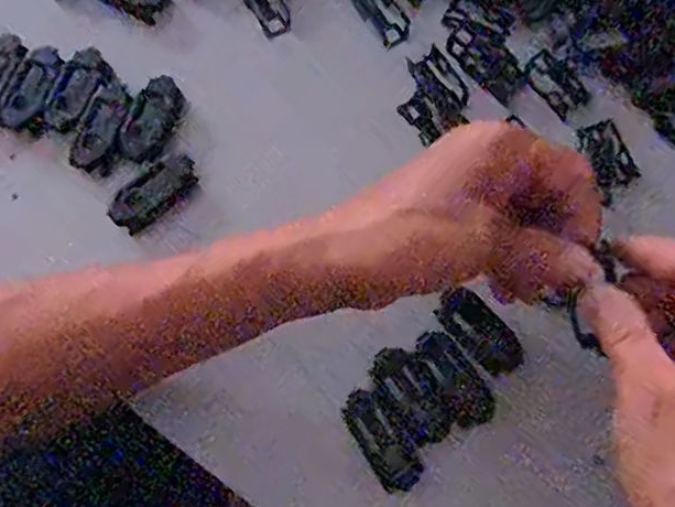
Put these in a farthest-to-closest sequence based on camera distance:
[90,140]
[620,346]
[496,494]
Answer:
[90,140]
[496,494]
[620,346]

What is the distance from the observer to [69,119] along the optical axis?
1.183ft

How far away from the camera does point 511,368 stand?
0.331 meters

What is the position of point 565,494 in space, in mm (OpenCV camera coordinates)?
(109, 115, 314)

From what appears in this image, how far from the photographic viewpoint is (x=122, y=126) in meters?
0.361

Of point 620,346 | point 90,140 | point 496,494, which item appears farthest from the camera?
point 90,140

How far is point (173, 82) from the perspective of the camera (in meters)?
0.371

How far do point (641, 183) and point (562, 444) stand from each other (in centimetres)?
15.7

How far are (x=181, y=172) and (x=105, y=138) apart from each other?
0.149 feet

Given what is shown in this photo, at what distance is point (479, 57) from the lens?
0.380 metres

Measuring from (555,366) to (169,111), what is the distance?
0.800 ft

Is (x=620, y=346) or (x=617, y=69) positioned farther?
(x=617, y=69)

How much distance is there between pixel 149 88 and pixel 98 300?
15.1 centimetres

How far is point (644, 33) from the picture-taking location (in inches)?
15.30

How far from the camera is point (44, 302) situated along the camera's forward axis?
266mm

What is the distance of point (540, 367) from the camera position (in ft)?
1.075

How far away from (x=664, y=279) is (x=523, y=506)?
0.132 meters

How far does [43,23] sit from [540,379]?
33.1 cm

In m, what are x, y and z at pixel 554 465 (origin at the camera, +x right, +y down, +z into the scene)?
(0.105, 0.103, 0.319)

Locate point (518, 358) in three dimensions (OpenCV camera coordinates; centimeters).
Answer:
(9.0, 5.3, 33.1)

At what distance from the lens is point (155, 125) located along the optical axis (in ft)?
1.191

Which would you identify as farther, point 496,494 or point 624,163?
point 624,163

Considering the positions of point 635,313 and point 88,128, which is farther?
point 88,128
